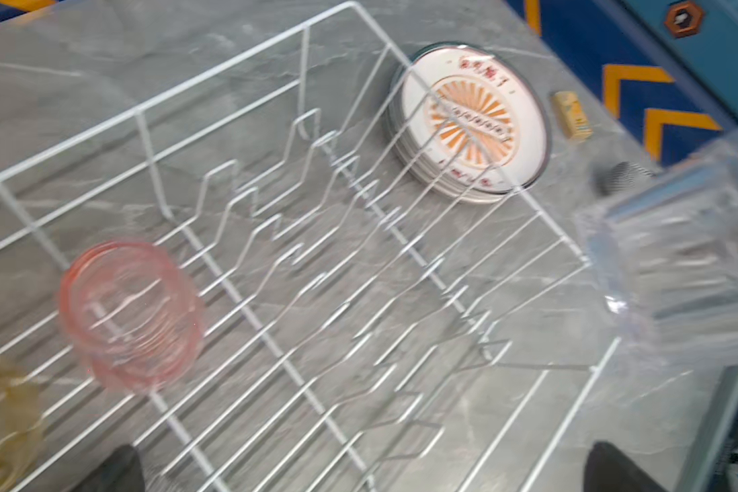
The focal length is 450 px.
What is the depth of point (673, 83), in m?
0.603
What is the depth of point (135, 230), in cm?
37.3
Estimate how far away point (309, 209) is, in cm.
42.6
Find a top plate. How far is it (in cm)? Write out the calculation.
Position in the image: (509, 121)
Endpoints: (404, 82), (547, 154)
Size in pixels = sqrt((547 - 404)^2 + (154 - 82)^2) = 160 px
Actual size: about 17.3 cm
Depth = focal length * actual size / size in pixels = 450 * 17.3 / 160 = 48.7 cm
